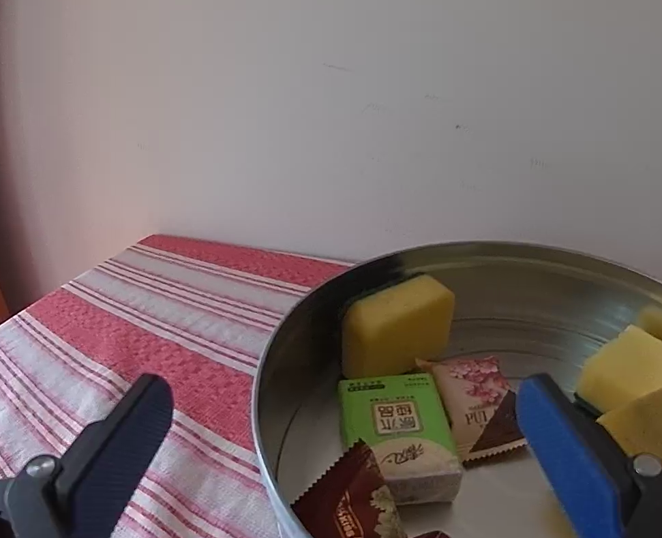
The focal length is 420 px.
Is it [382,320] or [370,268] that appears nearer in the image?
[382,320]

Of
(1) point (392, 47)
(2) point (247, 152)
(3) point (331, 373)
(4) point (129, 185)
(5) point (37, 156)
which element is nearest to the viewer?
(3) point (331, 373)

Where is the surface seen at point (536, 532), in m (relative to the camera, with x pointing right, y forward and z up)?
(0.092, 0.145, -0.121)

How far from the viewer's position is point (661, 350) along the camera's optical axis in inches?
7.80

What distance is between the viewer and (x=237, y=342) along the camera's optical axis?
0.971ft

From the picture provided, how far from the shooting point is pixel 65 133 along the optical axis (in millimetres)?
503

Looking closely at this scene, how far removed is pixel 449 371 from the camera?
223 millimetres

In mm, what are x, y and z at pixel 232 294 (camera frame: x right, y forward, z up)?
(-87, 360, -23)

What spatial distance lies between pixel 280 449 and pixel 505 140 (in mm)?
292

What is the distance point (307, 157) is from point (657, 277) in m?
0.364

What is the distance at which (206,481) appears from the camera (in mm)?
185

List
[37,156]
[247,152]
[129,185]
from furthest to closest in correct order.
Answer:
1. [37,156]
2. [129,185]
3. [247,152]

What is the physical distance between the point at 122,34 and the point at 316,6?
0.258m

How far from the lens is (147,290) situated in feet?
1.215

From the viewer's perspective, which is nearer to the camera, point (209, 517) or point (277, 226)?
point (209, 517)

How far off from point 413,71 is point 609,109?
0.570 ft

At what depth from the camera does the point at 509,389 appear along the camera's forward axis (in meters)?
0.207

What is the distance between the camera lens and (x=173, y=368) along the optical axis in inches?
10.53

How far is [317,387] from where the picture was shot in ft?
0.785

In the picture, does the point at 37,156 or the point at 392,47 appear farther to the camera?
the point at 37,156

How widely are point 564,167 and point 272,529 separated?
339 millimetres

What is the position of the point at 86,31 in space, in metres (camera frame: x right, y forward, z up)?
(-0.328, 0.419, 0.312)

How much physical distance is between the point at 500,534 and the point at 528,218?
0.895 ft
